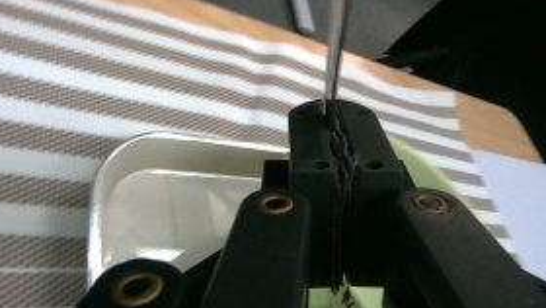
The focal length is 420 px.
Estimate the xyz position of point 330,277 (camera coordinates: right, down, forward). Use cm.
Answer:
(1.1, 2.3, 8.1)

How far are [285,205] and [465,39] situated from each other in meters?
1.443

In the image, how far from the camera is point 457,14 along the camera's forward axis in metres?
1.326

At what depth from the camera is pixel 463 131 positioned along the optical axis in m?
0.393

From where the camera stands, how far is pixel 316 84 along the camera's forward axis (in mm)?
291

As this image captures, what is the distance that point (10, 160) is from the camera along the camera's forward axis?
16.0 cm

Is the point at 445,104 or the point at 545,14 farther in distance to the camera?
the point at 545,14

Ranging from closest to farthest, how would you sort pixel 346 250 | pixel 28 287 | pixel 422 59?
1. pixel 346 250
2. pixel 28 287
3. pixel 422 59

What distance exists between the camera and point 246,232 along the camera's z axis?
2.58 inches

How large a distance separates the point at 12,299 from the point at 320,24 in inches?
61.17

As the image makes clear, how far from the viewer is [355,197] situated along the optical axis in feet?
0.261

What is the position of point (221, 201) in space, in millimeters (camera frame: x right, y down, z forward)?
(-24, 22, 201)

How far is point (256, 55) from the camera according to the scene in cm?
27.5

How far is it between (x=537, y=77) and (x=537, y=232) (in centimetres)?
105.4

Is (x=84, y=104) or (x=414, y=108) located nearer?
(x=84, y=104)

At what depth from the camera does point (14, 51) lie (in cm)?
18.2

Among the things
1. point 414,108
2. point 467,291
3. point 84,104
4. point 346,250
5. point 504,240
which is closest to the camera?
point 467,291

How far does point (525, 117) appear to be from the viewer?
1.219 meters

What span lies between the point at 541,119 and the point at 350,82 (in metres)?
1.123

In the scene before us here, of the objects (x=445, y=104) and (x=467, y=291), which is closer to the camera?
(x=467, y=291)

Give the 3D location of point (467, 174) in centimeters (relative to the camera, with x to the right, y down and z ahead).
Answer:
(16.1, 1.7, 34.5)

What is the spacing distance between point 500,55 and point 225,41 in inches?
50.60

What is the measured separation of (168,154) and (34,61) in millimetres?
72
